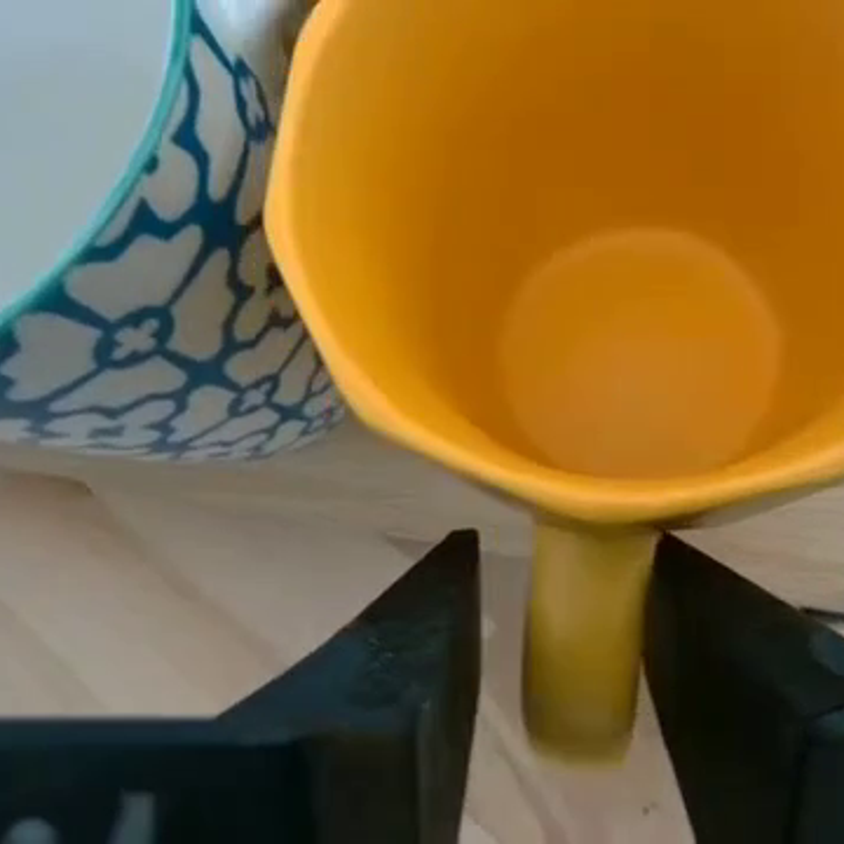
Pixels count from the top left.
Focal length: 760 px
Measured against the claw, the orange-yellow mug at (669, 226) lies right.
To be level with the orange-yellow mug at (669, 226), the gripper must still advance 1.7 in.
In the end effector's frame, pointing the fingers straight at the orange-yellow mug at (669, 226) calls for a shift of 0.8 in to the right and 1.6 in up.
